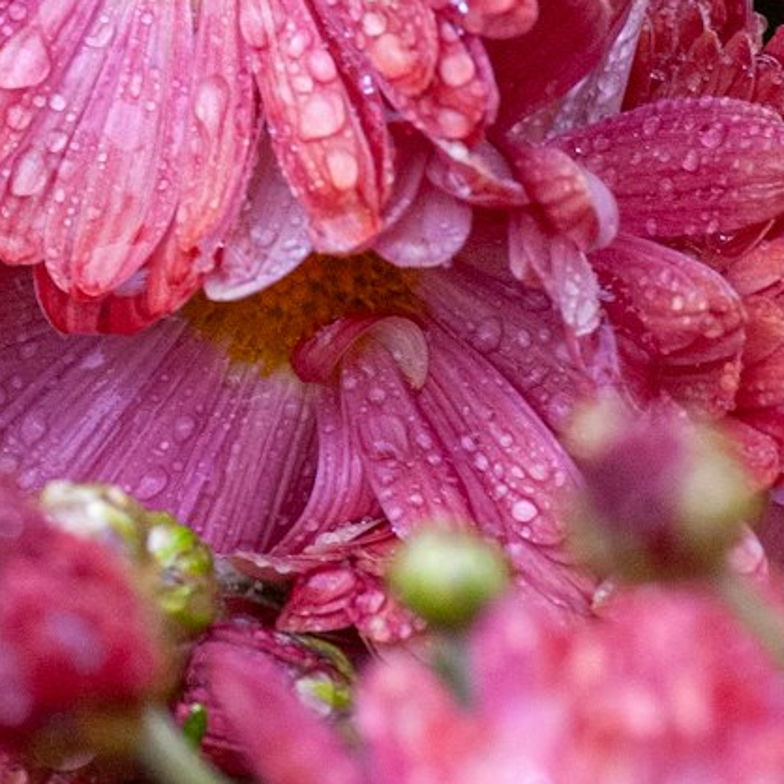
What's the depth to the unopened bud seen at x=141, y=550? Tell me briefly.

27.7 centimetres, roughly.

Length of the straight line joining the unopened bud seen at x=141, y=550 and the spot at x=623, y=297? Answer in a sentence.

I'd say 3.7 centimetres.

What distance separates the yellow pollen center seen at x=302, y=308 from the camera? Answer in a sentence.

It's 31.6 centimetres away.

How far is the spot at x=509, y=436 located from the yellow pollen center seen at x=302, y=308? Answer in a sentence.

It's about 2.1 centimetres.

In this image, is the spot at x=509, y=436 over 38 centimetres away from the camera? Yes or no?

no

